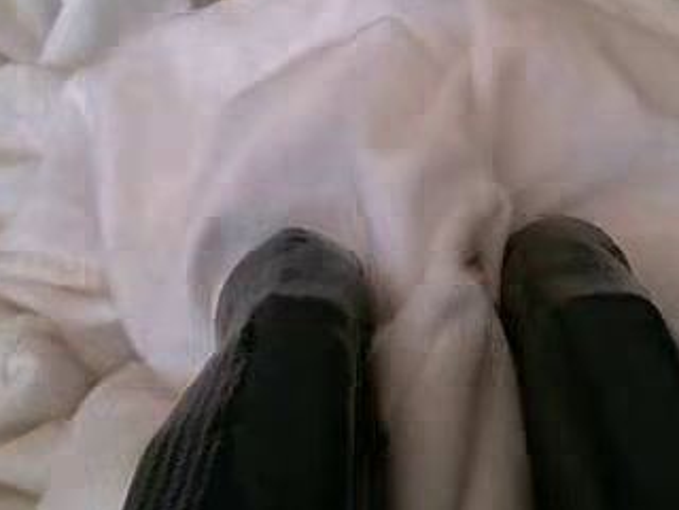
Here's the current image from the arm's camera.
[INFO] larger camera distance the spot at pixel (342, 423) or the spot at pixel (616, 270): The spot at pixel (616, 270).
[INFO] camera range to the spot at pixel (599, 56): 10.5 cm.
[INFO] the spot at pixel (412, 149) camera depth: 9.2 cm.
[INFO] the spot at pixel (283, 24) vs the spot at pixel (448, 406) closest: The spot at pixel (448, 406).
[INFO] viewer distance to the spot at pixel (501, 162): 10.0 cm.
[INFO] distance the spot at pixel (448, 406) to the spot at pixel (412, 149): 3.1 cm.
